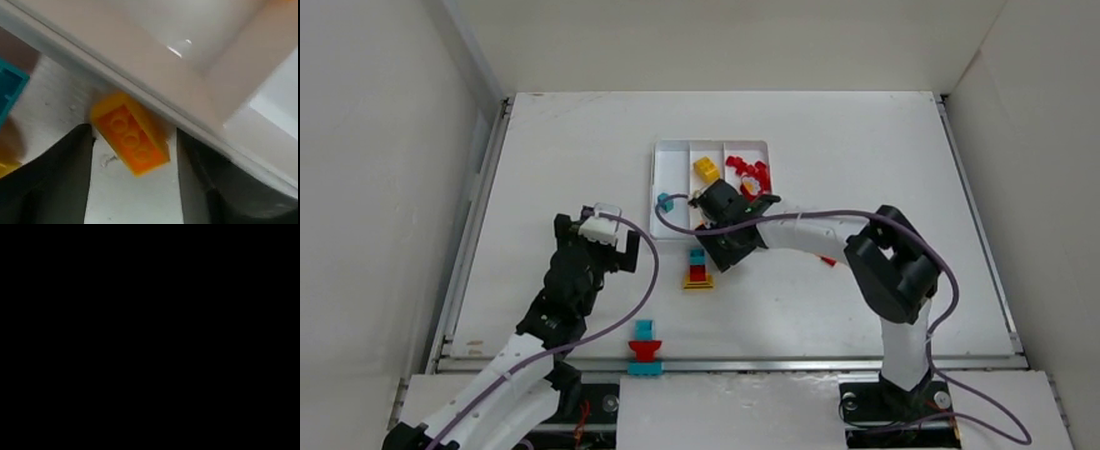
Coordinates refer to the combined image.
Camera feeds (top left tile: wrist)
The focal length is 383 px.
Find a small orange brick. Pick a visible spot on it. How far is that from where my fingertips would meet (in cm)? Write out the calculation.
Where the fingertips would meet: at (134, 130), depth ≈ 14.9 cm
Small orange brick: at (127, 126), depth ≈ 13.4 cm
Ahead = object depth − fingertip depth = 13.4 − 14.9 = -1.5 cm
Right of the fingertips ≈ -0.2 cm
Down from the fingertips ≈ -0.3 cm
Straight-line distance = √(ahead² + right² + down²) = √((-1.5)² + (-0.2)² + (-0.3)²) = 1.5 cm
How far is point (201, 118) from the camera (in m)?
0.097
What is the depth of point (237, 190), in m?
0.081
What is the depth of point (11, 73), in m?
0.102
